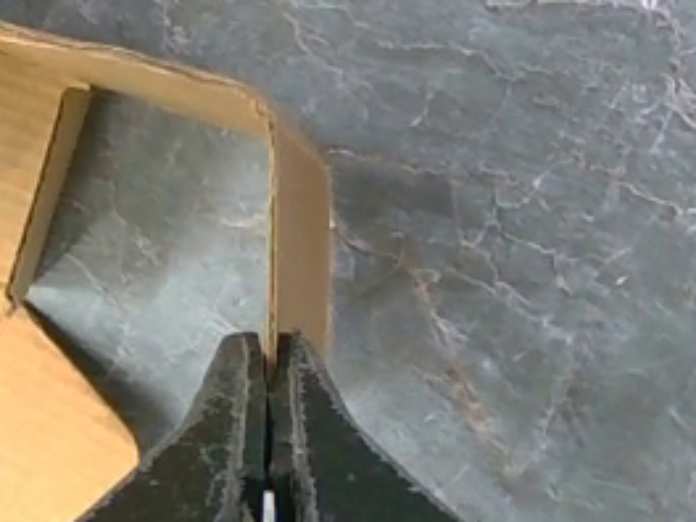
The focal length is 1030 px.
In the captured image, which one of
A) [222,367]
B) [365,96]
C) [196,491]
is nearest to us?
[196,491]

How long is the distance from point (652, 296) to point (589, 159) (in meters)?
0.03

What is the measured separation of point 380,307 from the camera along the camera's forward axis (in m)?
0.22

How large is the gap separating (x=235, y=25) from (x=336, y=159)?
3.6cm

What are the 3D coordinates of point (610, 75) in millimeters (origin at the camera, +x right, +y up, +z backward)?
(53, 37, -210)

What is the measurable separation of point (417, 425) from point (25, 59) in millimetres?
112

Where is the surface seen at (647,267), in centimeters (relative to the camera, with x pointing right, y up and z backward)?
(6.0, -0.1, -21.3)

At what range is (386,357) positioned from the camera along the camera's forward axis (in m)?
0.22

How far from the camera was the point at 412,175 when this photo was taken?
0.22m

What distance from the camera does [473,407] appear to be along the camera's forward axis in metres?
0.22

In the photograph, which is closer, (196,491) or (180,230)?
(196,491)

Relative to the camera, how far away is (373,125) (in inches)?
8.48

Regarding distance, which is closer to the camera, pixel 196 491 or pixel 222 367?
pixel 196 491

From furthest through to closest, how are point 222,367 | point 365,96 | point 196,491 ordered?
point 365,96
point 222,367
point 196,491

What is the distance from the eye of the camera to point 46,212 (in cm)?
22.2

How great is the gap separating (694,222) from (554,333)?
0.117 ft

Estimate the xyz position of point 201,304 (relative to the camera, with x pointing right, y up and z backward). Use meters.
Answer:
(-0.032, -0.009, -0.223)

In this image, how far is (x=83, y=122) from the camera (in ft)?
0.72

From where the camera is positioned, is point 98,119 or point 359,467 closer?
point 359,467

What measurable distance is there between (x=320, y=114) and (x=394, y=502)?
0.452ft

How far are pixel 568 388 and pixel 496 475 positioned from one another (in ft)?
0.08

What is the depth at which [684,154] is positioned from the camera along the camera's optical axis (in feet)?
0.69

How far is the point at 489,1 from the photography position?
0.21 meters
